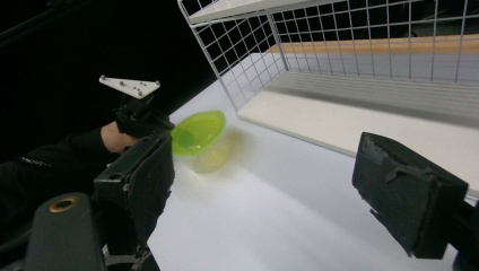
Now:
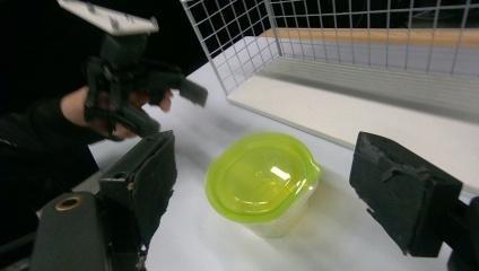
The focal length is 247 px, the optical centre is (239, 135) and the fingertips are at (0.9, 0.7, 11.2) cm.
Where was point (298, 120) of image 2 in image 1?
[307, 132]
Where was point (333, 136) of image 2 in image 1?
[342, 147]
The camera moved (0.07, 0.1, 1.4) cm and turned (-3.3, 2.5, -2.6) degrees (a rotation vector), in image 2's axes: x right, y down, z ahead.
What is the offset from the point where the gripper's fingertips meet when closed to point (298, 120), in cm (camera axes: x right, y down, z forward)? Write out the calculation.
Match in image 1: (307, 132)
Lens distortion: small
With the camera's turn undone = (307, 132) rotated by (3.3, -2.5, 2.6) degrees = (296, 121)
Parallax in x = 296 - 298 = -2 px, too small to triangulate
Depth ≈ 34.0 cm
Right of the camera ≈ 8.3 cm
Down from the camera ≈ -2.1 cm
From the fingertips = (right, down, depth) - fingertips = (8.3, -2.1, 34.0) - (0.9, 0.7, 11.2) = (7.4, -2.8, 22.8) cm
Between the fingers? no
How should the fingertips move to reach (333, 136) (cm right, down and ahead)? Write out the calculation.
Match in image 1: (342, 147)
Lens distortion: small
With the camera's turn undone = (342, 147) rotated by (3.3, -2.5, 2.6) degrees = (329, 137)
Parallax in x = 329 - 333 = -4 px, too small to triangulate
Depth ≈ 29.7 cm
Right of the camera ≈ 11.5 cm
Down from the camera ≈ 0.1 cm
From the fingertips = (right, down, depth) - fingertips = (11.5, 0.1, 29.7) - (0.9, 0.7, 11.2) = (10.6, -0.6, 18.5) cm
Between the fingers? no
